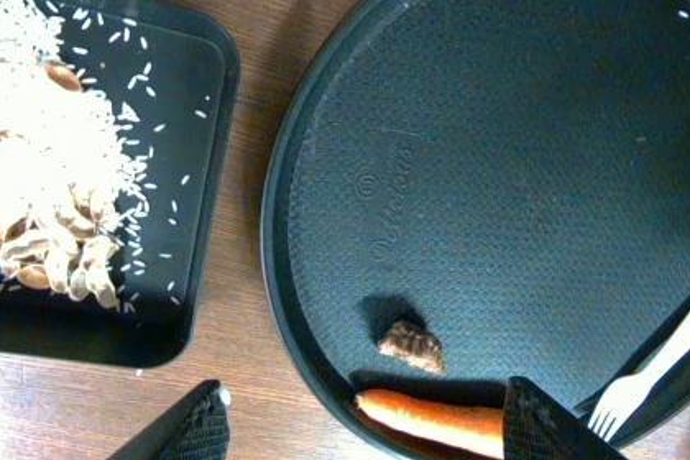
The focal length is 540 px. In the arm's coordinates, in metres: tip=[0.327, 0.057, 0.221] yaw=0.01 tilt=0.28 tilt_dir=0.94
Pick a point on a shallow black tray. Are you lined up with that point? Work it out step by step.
Shallow black tray: at (541, 151)
Spot straight below the gripper: (302, 187)
Offset right in the picture ≈ 0.149 m
Offset up in the picture ≈ 0.020 m
Picture right, in the arm's axes = (cos(yaw), sin(yaw)) = (cos(0.01), sin(0.01)) = (1.000, 0.010)
Picture up, in the arm's axes = (-sin(yaw), cos(yaw)) = (-0.010, 1.000)
Move = offset right × picture right + offset up × picture up = 0.149 × (1.000, 0.010) + 0.020 × (-0.010, 1.000) = (0.149, 0.021) m
New position = tip + move = (0.327, 0.057) + (0.149, 0.021) = (0.476, 0.078) m
Distance to move = √(0.149² + 0.021²) = 0.150 m
Lined up (within 0.02 m)? 0.150 ≥ 0.02, so no
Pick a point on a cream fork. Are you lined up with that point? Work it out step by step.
Cream fork: at (625, 395)
Spot straight below the gripper: (302, 187)
Offset right in the picture ≈ 0.231 m
Offset up in the picture ≈ -0.159 m
Picture right, in the arm's axes = (cos(yaw), sin(yaw)) = (cos(0.01), sin(0.01)) = (1.000, 0.010)
Picture up, in the arm's axes = (-sin(yaw), cos(yaw)) = (-0.010, 1.000)
Move = offset right × picture right + offset up × picture up = 0.231 × (1.000, 0.010) + (-0.159) × (-0.010, 1.000) = (0.233, -0.157) m
New position = tip + move = (0.327, 0.057) + (0.233, -0.157) = (0.560, -0.100) m
Distance to move = √(0.233² + (-0.157)²) = 0.281 m
Lined up (within 0.02 m)? 0.281 ≥ 0.02, so no
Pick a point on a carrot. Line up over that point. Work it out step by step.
Carrot: at (460, 427)
Spot straight below the gripper: (302, 187)
Offset right in the picture ≈ 0.098 m
Offset up in the picture ≈ -0.157 m
Picture right, in the arm's axes = (cos(yaw), sin(yaw)) = (cos(0.01), sin(0.01)) = (1.000, 0.010)
Picture up, in the arm's axes = (-sin(yaw), cos(yaw)) = (-0.010, 1.000)
Move = offset right × picture right + offset up × picture up = 0.098 × (1.000, 0.010) + (-0.157) × (-0.010, 1.000) = (0.100, -0.156) m
New position = tip + move = (0.327, 0.057) + (0.100, -0.156) = (0.427, -0.099) m
Distance to move = √(0.100² + (-0.156)²) = 0.185 m
Lined up before moving (within 0.02 m)? 0.185 ≥ 0.02, so no
